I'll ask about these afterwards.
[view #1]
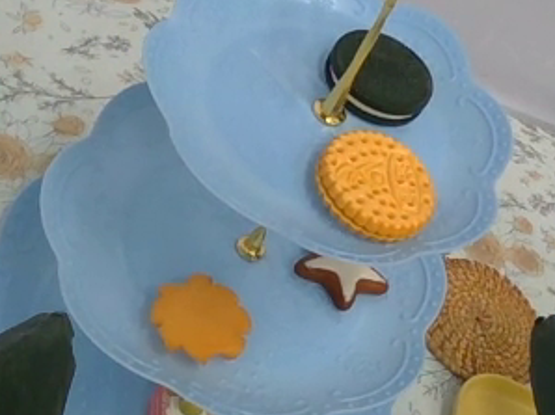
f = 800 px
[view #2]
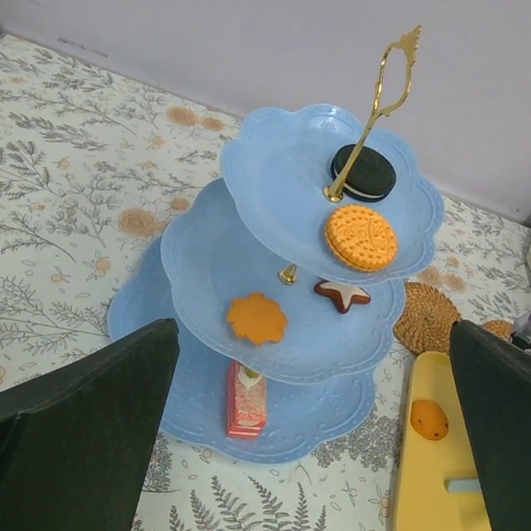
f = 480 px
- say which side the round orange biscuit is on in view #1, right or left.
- right
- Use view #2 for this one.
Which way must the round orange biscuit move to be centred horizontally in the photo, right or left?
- left
